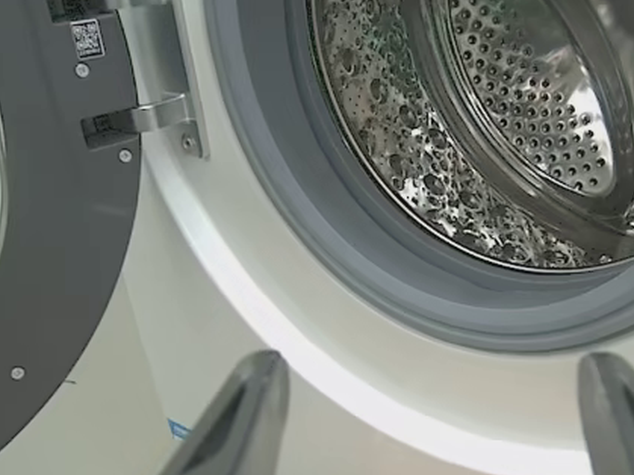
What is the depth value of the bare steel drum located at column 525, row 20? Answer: Around 719mm.
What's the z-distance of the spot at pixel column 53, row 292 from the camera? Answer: Around 442mm.
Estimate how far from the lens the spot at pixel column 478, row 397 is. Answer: Around 411mm.
